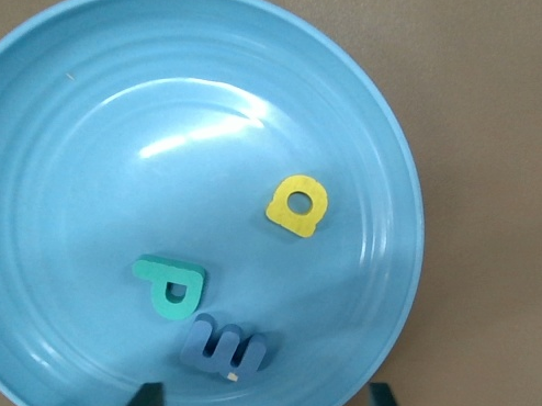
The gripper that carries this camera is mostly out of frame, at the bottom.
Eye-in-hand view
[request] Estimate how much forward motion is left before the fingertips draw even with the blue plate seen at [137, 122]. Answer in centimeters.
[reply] 2.2 cm
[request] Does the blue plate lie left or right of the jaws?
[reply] left
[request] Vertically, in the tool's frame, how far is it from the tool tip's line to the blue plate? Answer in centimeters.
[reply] up by 10.9 cm
